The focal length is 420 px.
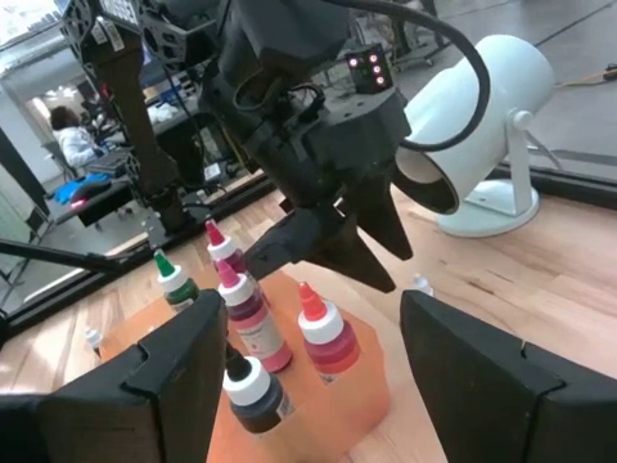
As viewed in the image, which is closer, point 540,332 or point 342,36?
point 342,36

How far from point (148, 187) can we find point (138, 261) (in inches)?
5.80

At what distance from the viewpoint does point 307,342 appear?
277mm

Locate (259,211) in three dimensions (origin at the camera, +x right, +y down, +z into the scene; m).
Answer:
(-0.090, -0.035, 0.744)

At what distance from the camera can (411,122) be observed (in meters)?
0.38

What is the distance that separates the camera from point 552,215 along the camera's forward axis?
430mm

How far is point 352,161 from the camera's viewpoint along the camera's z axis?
11.19 inches

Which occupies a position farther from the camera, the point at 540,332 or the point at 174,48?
the point at 540,332

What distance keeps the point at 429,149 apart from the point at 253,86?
0.538 ft

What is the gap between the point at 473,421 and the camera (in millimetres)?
77

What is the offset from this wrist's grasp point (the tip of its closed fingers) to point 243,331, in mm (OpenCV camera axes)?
(-59, 67, 248)

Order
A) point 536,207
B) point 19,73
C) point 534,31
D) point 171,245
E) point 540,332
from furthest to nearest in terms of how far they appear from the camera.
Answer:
1. point 19,73
2. point 534,31
3. point 171,245
4. point 536,207
5. point 540,332

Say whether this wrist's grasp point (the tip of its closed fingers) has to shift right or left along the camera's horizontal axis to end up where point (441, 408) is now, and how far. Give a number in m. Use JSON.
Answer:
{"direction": "right", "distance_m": 0.026}

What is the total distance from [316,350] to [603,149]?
2400mm

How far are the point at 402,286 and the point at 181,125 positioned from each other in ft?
3.37

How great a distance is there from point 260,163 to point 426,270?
21.8 centimetres

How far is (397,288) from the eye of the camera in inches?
16.67

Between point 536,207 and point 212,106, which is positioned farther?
point 536,207

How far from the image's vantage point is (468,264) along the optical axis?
415 millimetres

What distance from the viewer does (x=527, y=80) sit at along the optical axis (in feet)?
1.29

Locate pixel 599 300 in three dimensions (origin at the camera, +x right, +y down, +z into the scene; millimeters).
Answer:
(217, 52, 327)

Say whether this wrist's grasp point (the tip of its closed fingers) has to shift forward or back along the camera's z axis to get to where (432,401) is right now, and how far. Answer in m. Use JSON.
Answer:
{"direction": "back", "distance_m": 0.018}

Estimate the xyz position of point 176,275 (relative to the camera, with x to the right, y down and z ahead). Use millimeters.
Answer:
(-134, 45, 414)

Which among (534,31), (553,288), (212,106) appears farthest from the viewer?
(534,31)

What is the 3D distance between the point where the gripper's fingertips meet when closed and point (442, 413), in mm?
38

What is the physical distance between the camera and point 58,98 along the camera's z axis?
439.9cm

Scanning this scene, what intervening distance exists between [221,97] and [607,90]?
309.7cm
